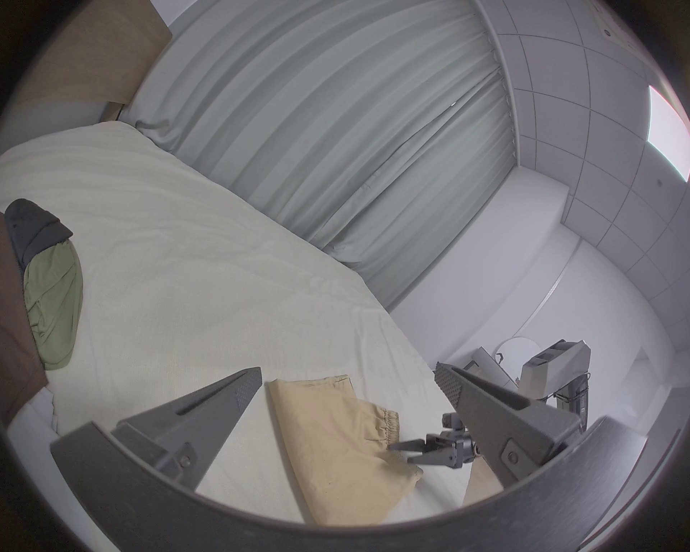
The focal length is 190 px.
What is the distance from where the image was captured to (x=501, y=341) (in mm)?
1838

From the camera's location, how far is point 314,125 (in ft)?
2.753

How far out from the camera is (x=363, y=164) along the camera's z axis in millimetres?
1105

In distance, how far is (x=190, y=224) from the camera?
15.82 inches

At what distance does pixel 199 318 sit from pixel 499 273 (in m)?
2.297

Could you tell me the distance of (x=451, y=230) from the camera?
1.841 meters

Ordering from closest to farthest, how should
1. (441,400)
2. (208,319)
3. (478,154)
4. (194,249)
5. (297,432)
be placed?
(297,432) < (208,319) < (194,249) < (441,400) < (478,154)

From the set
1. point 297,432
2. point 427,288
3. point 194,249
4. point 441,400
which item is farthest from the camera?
point 427,288

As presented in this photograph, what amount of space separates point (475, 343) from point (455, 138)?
2.289 meters

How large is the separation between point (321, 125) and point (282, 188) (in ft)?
1.392

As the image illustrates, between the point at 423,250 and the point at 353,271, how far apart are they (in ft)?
2.555

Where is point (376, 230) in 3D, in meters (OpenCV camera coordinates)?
(0.249, -0.367, 1.449)

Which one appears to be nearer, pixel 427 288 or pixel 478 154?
pixel 478 154

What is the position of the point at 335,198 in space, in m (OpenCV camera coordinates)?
(-0.064, -0.521, 1.201)

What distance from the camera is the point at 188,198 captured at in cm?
47.7

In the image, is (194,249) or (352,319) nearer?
(194,249)

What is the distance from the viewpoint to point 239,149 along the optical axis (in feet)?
2.517

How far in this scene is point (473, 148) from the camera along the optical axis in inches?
50.91

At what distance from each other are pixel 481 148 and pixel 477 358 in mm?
2230

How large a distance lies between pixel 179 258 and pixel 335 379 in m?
0.409

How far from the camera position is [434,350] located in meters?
1.779

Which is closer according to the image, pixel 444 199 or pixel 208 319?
pixel 208 319

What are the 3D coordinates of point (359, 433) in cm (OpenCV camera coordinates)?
(2.6, 28.3, 27.5)
